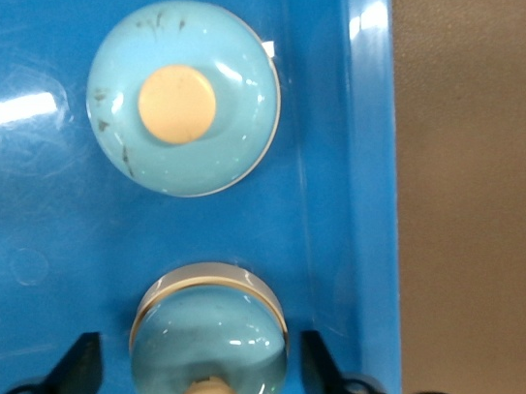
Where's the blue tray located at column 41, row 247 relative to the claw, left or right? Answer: left
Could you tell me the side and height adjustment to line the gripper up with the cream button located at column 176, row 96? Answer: left 0.002 m, up 0.094 m
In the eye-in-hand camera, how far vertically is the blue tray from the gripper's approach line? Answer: up 0.044 m
